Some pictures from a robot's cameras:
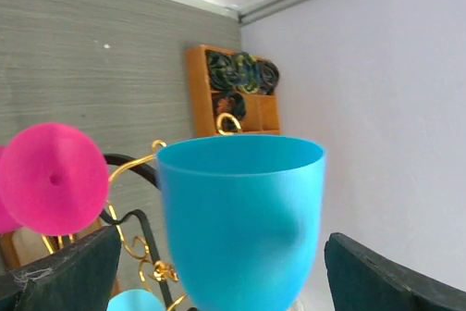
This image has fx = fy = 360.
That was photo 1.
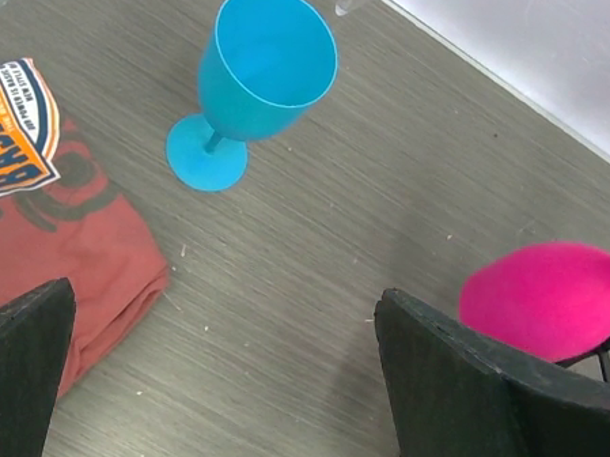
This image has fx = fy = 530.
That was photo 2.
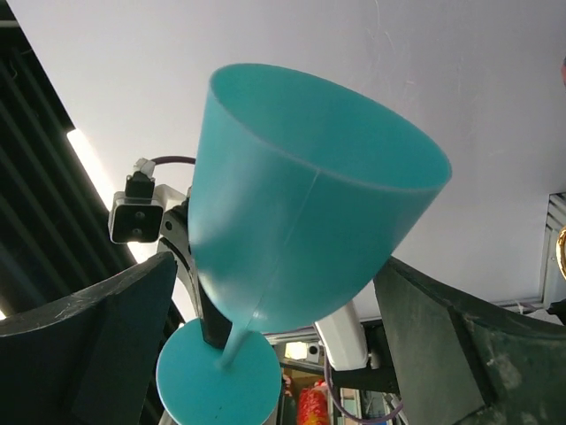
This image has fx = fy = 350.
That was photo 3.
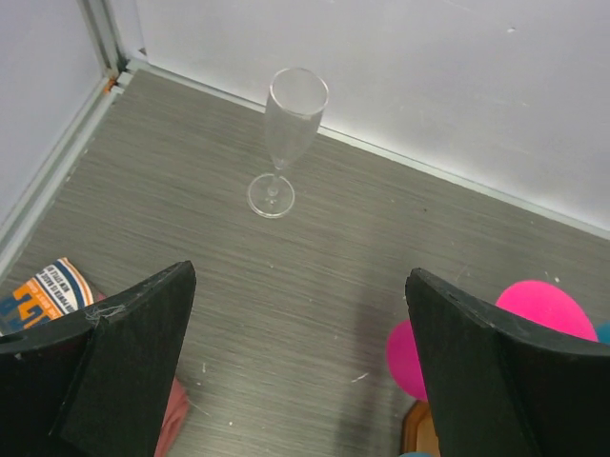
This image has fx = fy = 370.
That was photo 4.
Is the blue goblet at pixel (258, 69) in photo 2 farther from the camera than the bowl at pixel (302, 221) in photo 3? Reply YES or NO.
YES.
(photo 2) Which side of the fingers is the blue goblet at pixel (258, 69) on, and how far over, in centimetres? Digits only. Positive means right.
2.2
